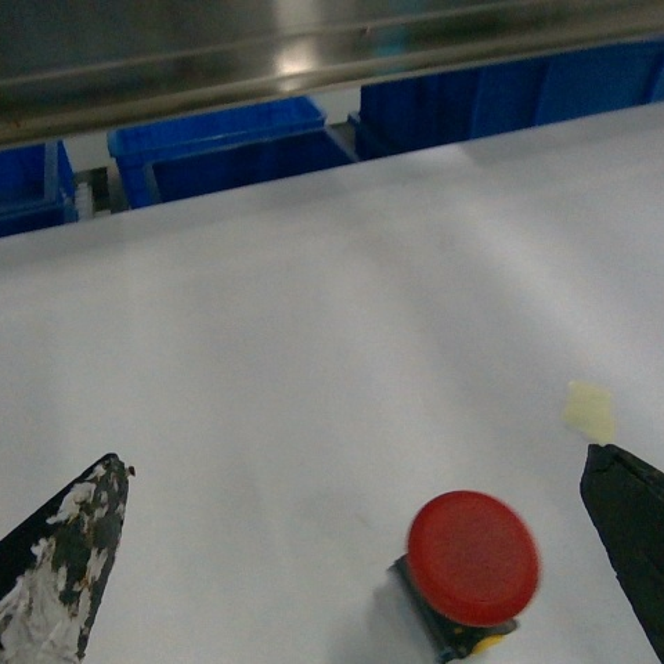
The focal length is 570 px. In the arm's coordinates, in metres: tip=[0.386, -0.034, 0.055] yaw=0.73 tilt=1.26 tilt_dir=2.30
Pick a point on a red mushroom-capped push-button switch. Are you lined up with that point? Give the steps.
Red mushroom-capped push-button switch: pixel (473, 558)
Spot straight below the gripper: (345, 662)
Error right in the picture ≈ 0.036 m
Error up in the picture ≈ 0.011 m
Picture right, in the arm's axes = (cos(yaw), sin(yaw)) = (cos(0.73), sin(0.73)) = (0.745, 0.667)
Picture up, in the arm's axes = (-sin(yaw), cos(yaw)) = (-0.667, 0.745)
Move = error right · picture right + error up · picture up = 0.036 · (0.745, 0.667) + 0.011 · (-0.667, 0.745) = (0.019, 0.032) m
Goal = tip + move = (0.386, -0.034) + (0.019, 0.032) = (0.405, -0.002) m
Distance to move = √(0.019² + 0.032²) = 0.037 m
Lined up (within 0.02 m)? 0.037 ≥ 0.02, so no
